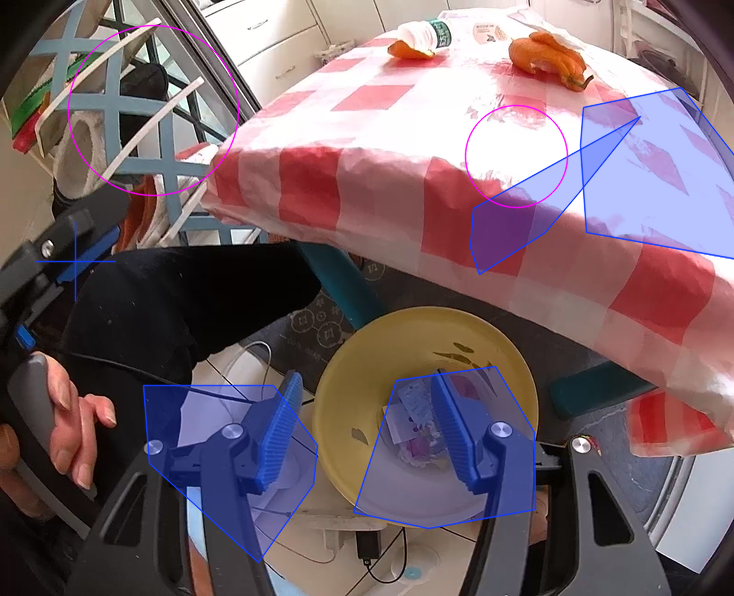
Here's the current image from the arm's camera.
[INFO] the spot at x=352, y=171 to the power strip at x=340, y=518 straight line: 19.3 inches
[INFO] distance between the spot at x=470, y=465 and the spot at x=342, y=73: 13.9 inches
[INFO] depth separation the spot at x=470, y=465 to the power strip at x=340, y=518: 12.1 inches
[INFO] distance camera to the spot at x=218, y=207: 9.3 inches
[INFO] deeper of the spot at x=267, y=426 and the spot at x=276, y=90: the spot at x=276, y=90
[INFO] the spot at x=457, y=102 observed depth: 5.9 inches
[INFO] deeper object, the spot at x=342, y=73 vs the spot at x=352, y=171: the spot at x=342, y=73
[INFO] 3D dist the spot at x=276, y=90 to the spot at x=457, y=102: 54.1 inches
